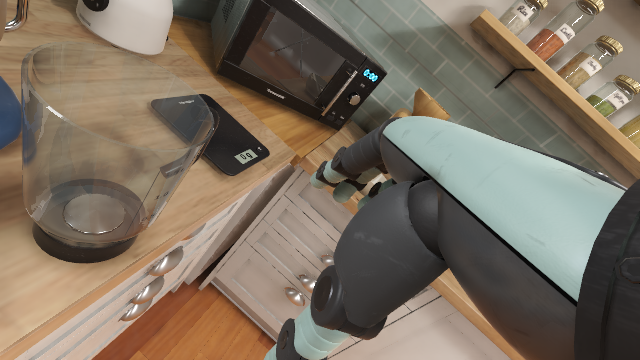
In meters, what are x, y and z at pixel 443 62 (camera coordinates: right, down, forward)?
(0.512, -0.487, 1.149)

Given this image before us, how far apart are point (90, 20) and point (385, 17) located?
1014 mm

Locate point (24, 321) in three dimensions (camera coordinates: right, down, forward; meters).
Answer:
(-0.274, 0.131, 0.257)

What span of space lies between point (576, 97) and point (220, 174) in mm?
1091

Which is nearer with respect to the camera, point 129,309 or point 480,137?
point 480,137

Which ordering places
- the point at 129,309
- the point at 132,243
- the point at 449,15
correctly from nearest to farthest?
the point at 132,243
the point at 129,309
the point at 449,15

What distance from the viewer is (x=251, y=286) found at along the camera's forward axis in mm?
1174

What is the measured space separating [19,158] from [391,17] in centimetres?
123.4

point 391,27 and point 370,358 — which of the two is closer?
point 370,358

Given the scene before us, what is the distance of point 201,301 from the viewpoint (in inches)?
49.57

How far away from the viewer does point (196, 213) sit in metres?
0.45

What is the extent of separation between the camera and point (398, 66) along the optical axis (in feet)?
3.97

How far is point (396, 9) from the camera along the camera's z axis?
44.76 inches

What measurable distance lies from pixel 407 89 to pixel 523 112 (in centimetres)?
46.6

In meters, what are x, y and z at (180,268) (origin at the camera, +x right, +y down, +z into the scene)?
(-0.450, 0.285, 0.894)

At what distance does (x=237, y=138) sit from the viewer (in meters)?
0.63

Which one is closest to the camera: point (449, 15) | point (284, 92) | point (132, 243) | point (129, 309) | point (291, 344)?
point (291, 344)

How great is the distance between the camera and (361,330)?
94 millimetres

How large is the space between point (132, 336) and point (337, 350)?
0.78 m

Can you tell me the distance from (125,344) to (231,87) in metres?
0.99

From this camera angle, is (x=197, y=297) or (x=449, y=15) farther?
(x=197, y=297)

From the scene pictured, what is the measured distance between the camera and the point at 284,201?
3.116 feet

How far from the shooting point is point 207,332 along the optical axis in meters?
1.19
